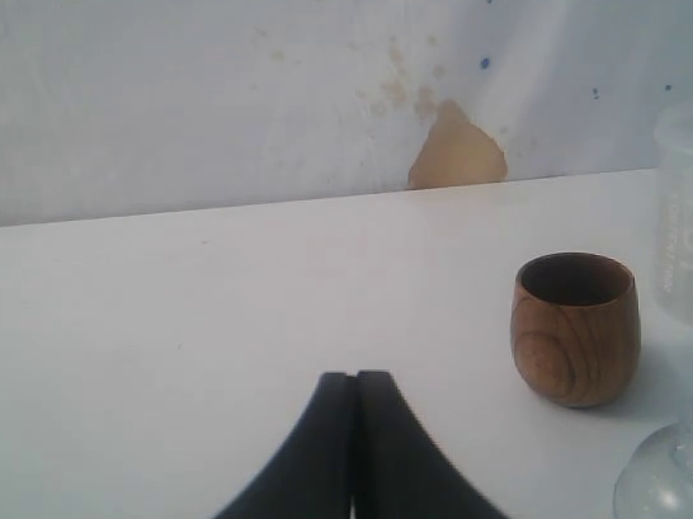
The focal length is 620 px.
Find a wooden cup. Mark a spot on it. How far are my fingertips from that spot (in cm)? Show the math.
Where the fingertips would meet: at (353, 406), depth ≈ 12.0 cm
Wooden cup: at (576, 315), depth ≈ 34.4 cm
Forward = object depth − fingertip depth = 34.4 − 12.0 = 22.4 cm
Right of the fingertips ≈ 12.6 cm
Down from the fingertips ≈ 0.9 cm
Total distance = √(forward² + right² + down²) = √(22.4² + 12.6² + 0.9²) = 25.7 cm
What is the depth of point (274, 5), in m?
0.651
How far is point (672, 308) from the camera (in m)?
0.447
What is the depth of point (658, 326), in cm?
43.6
